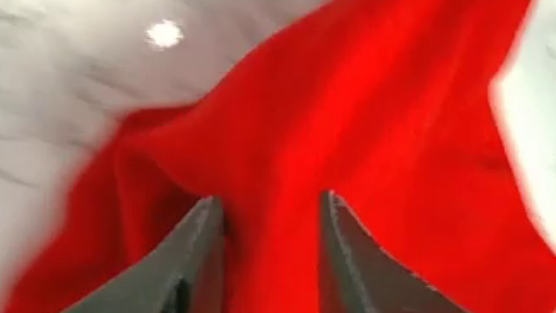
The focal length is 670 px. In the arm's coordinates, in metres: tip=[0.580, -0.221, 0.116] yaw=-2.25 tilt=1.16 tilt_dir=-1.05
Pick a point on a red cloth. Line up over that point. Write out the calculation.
Red cloth: at (259, 142)
Spot straight below the gripper: (90, 219)
Gap right in the image ≈ 0.023 m
Gap up in the image ≈ 0.020 m
Image right, in the arm's axes = (cos(yaw), sin(yaw)) = (cos(-2.25), sin(-2.25)) = (-0.628, -0.778)
Image up, in the arm's axes = (-sin(yaw), cos(yaw)) = (0.778, -0.628)
Move = gap right * image right + gap up * image up = 0.023 * (-0.628, -0.778) + 0.020 * (0.778, -0.628) = (0.001, -0.030) m
New position = tip + move = (0.580, -0.221) + (0.001, -0.030) = (0.581, -0.251) m
Length of the move = sqrt(0.001^2 + (-0.030)^2) = 0.030 m
Already lined up (within 0.02 m)? 0.030 >= 0.02, so no
